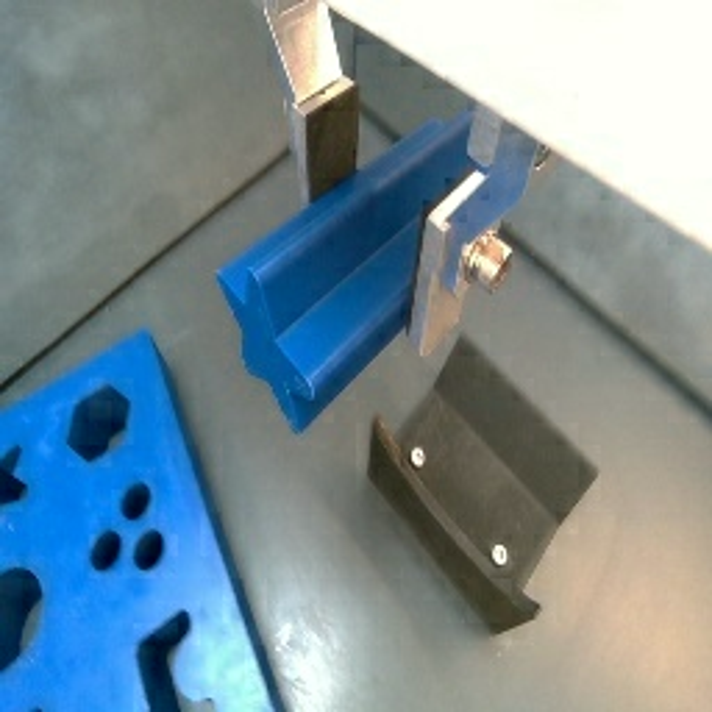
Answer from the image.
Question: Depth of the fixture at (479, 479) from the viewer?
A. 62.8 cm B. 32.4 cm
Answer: B

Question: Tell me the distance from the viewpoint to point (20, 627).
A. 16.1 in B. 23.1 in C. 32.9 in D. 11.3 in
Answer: D

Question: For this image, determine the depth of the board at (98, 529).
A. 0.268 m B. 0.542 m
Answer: A

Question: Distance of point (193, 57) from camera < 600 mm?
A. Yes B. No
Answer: A

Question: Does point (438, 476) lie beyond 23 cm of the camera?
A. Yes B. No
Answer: A

